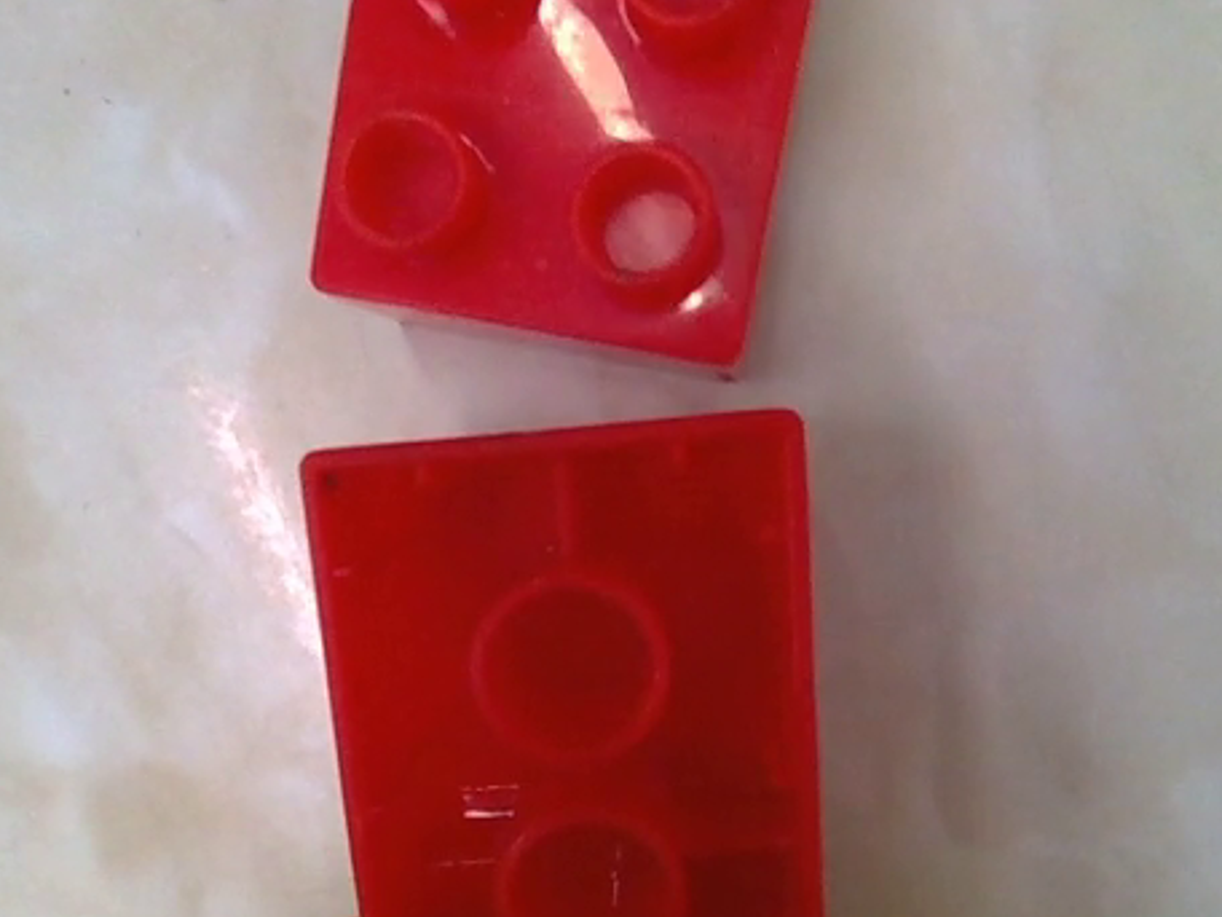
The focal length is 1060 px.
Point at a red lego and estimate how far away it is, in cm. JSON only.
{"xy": [564, 108], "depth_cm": 7.2}
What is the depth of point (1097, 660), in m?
0.087
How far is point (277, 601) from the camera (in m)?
0.098
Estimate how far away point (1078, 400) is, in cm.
8.5
